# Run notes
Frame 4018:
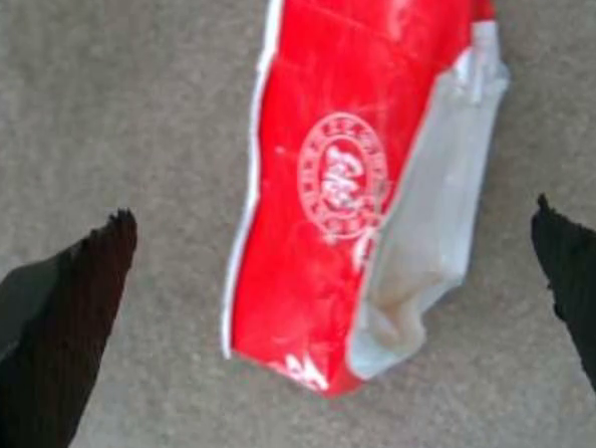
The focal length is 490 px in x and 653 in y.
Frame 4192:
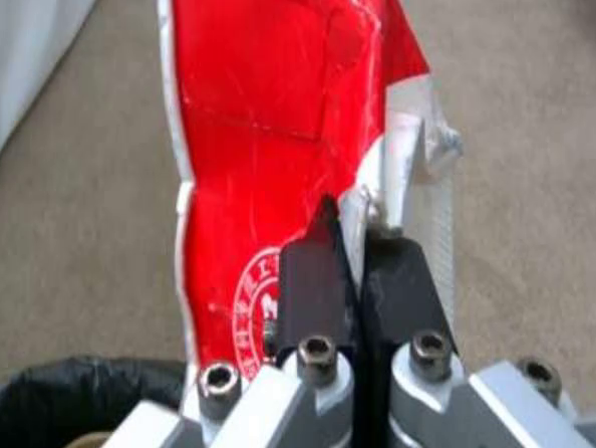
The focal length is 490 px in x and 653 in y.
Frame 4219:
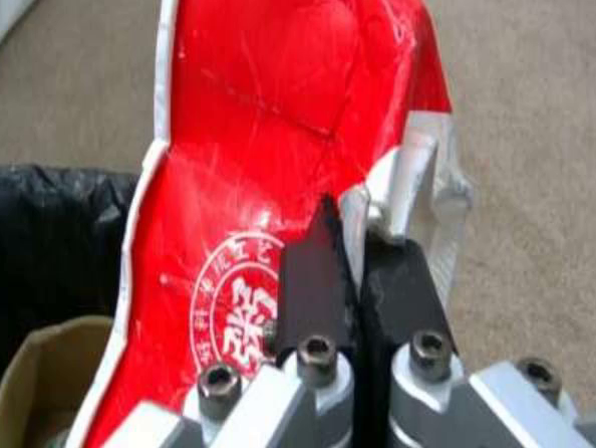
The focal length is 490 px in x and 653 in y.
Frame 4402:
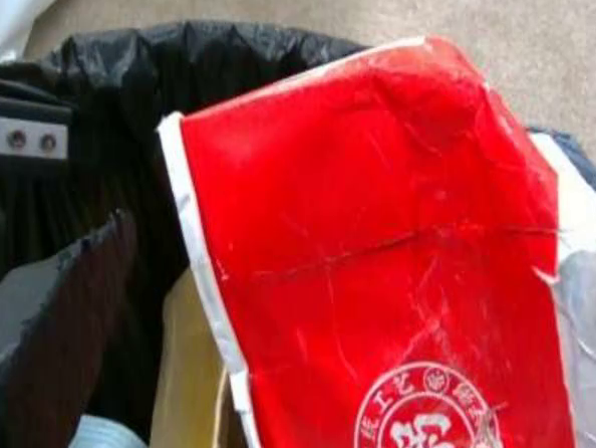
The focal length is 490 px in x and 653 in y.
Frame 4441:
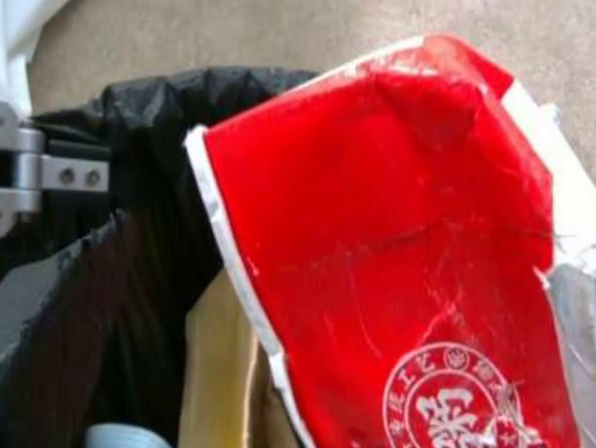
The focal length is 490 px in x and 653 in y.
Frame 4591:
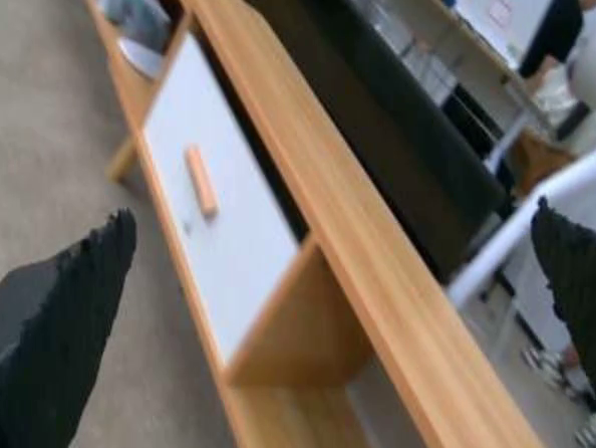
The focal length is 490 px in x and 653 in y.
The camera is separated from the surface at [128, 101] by 1020 millimetres.
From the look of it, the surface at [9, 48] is 1141 millimetres from the camera.
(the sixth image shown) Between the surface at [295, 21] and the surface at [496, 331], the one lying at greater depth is the surface at [496, 331].
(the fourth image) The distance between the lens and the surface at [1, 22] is 618 millimetres.
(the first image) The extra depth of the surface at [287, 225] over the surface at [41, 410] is 132 millimetres.
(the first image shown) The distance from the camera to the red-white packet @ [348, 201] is 198 millimetres.
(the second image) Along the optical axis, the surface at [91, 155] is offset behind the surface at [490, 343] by 215 millimetres.
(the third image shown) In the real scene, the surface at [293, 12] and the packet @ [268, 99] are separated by 18 millimetres, point to point.
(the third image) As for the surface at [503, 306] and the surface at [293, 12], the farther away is the surface at [503, 306].
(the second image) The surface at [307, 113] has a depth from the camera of 131 millimetres.
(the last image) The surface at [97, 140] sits 1168 millimetres from the camera.
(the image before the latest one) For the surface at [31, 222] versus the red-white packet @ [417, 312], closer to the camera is the red-white packet @ [417, 312].
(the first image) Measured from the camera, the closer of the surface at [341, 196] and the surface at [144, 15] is the surface at [341, 196].
